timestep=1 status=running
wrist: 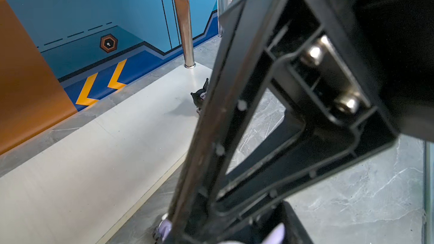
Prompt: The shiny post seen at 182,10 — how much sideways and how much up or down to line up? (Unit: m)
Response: 0.117 m left and 0.050 m up, roughly.

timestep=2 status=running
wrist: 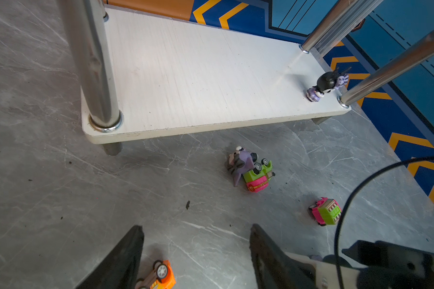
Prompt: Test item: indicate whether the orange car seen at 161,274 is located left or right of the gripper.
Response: Left, no doubt.

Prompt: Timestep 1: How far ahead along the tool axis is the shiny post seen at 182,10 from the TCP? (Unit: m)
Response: It's 0.427 m.

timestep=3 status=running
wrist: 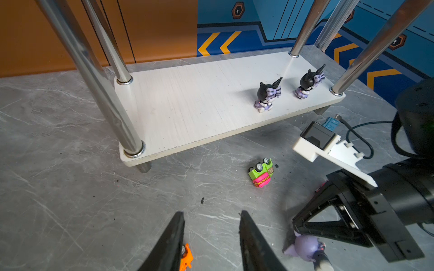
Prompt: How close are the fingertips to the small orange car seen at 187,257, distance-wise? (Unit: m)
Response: Close to 0.152 m.

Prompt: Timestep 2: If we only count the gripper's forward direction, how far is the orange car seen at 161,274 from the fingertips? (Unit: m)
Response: Something like 0.025 m.

